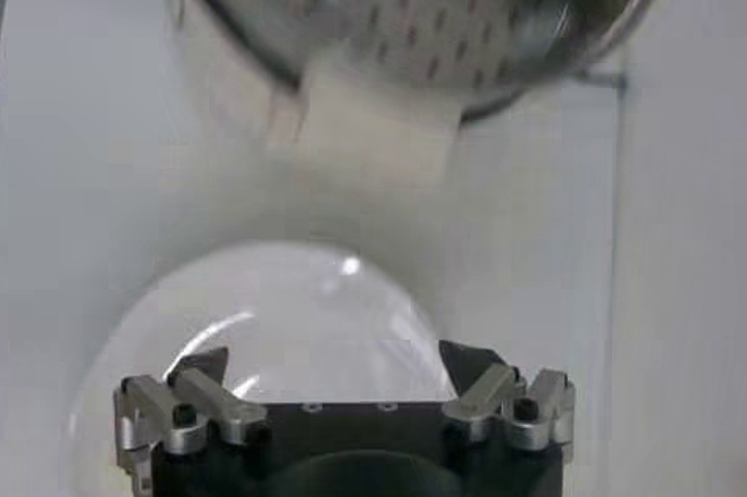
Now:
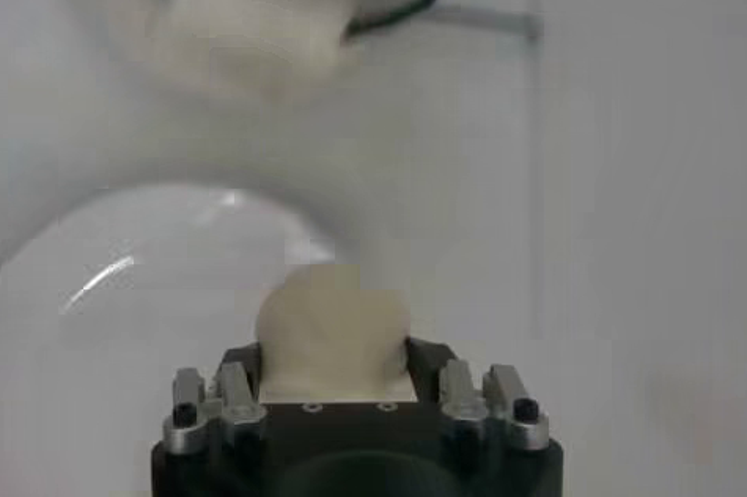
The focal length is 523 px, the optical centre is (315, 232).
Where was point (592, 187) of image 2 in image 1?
[677, 246]
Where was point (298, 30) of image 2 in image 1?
[410, 145]
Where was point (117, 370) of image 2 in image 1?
hidden
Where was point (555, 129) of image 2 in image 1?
[642, 186]
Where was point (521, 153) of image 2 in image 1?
[604, 211]
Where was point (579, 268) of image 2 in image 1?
[659, 328]
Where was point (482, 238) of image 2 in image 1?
[559, 295]
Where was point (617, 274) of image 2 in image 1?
[699, 336]
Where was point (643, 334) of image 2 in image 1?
[725, 398]
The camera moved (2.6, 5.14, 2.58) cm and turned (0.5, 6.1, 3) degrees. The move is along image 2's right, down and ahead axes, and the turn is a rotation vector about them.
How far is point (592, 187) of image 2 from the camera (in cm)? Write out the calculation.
Same point in image 1: (677, 246)
Lens distortion: small
Without the rotation = (677, 246) rotated by (-0.5, -6.1, -3) degrees = (600, 233)
Disparity in y = 233 - 187 = 46 px
Pixels from centre = 233 - 232 = 1 px
Depth = (focal length * move down - pixels from centre * move ahead) / disparity = (523 * 5.14 - 1 * 2.58) / 46 = (2688.22 - 2.58) / 46 = 2685.64 / 46 = 58.4 cm
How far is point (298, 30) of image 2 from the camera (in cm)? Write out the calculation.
Same point in image 1: (410, 145)
Lens distortion: small
Without the rotation = (410, 145) rotated by (-0.5, -6.1, -3) degrees = (349, 147)
Disparity in y = 147 - 30 = 117 px
Pixels from centre = 147 - 232 = -85 px
Depth = (focal length * move down - pixels from centre * move ahead) / disparity = (523 * 5.14 - (-85) * 2.58) / 117 = (2688.22 - (-219.3)) / 117 = 2907.52 / 117 = 24.9 cm
